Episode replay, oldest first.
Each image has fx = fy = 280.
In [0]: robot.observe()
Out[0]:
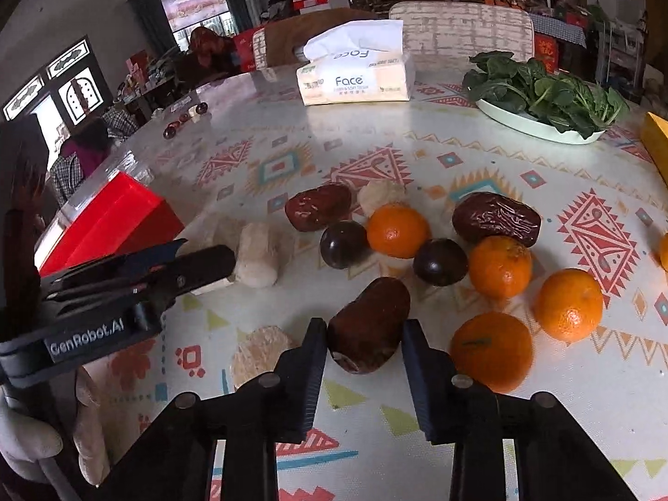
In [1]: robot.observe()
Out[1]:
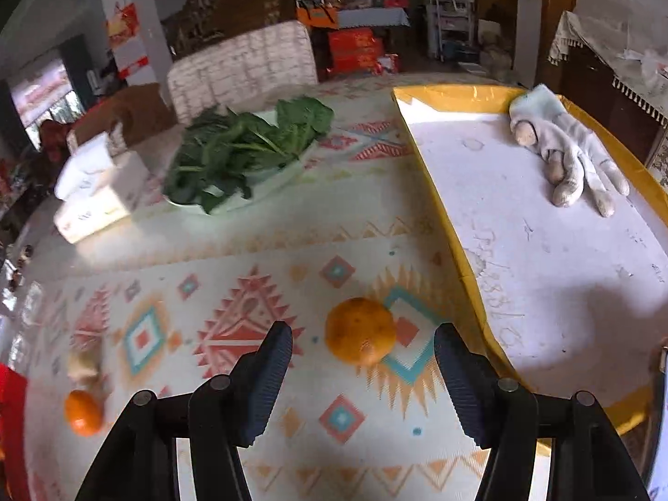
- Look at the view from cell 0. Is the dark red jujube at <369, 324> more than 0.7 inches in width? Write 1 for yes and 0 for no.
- 1
